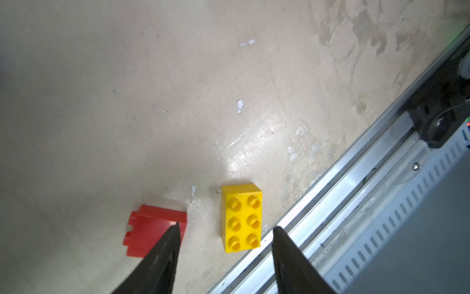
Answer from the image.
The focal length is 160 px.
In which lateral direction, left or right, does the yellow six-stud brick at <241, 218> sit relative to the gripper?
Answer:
right
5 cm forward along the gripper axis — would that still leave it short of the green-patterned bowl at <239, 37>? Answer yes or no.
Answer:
not in frame
